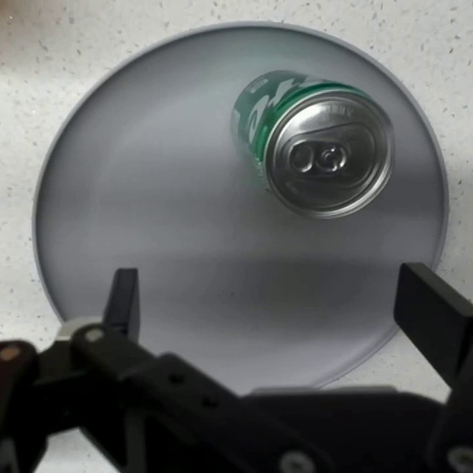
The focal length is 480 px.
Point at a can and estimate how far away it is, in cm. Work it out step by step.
Position in the image: (312, 127)
Opposite edges: (294, 210), (327, 80)
Size in the image = √((327 - 294)² + (210 - 80)²) = 134 px
True size ≈ 5.4 cm
Depth = focal length · true size / size in the image = 480 · 5.4 / 134 = 19.3 cm
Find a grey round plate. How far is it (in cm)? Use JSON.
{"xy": [268, 284], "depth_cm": 33.6}
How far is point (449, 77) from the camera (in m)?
0.29
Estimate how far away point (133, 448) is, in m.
0.10
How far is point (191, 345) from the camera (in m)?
0.35
